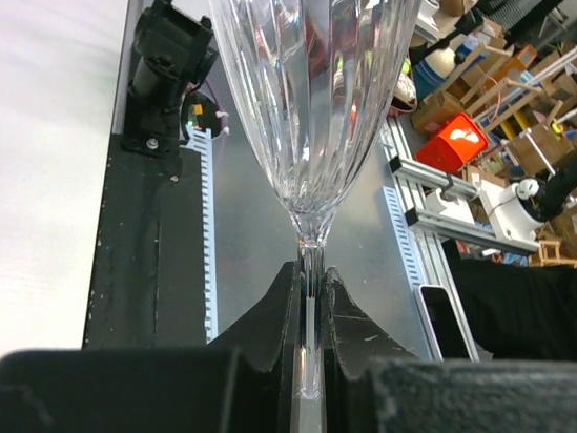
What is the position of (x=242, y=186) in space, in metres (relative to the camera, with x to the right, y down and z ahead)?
(-0.063, -0.041, 0.572)

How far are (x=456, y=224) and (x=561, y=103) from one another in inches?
113.89

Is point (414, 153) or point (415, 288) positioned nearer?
point (415, 288)

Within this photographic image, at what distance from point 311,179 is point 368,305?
1.663 ft

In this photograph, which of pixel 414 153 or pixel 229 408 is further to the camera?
pixel 414 153

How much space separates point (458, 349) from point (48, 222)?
22.86 inches

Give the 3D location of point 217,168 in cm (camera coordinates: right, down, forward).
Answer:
(-9.6, -6.5, 56.5)

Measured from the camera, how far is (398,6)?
0.314ft

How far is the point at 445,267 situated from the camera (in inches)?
29.14

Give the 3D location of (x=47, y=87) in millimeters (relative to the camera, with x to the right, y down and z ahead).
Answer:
(-280, -150, 489)

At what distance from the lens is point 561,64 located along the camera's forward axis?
10.003ft

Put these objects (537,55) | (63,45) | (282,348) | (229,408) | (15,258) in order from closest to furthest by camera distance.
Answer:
(229,408)
(282,348)
(15,258)
(63,45)
(537,55)

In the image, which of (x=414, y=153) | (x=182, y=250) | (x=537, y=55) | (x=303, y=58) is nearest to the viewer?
(x=303, y=58)

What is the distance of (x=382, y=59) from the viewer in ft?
0.332

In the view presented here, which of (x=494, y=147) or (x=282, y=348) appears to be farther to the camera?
(x=494, y=147)

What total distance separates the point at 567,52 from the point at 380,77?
4191 mm

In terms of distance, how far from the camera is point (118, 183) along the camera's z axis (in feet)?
1.549

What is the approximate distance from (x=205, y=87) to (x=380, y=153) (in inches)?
14.53

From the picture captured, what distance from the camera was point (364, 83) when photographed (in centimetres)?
10.3

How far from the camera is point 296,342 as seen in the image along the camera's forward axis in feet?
0.264

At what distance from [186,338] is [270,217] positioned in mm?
211

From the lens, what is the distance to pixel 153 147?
1.691 feet

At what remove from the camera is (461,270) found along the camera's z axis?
0.842 metres
